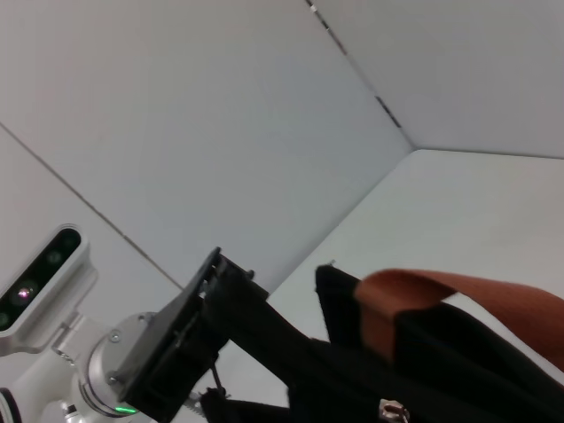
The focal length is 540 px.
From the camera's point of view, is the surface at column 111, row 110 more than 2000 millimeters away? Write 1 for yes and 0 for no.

0

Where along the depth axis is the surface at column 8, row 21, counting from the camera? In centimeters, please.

63.2

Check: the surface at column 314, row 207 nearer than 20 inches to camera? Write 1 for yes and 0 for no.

0

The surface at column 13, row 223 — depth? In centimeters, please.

67.6

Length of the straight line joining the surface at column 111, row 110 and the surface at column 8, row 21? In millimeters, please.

148

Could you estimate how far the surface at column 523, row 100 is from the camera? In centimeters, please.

55.9

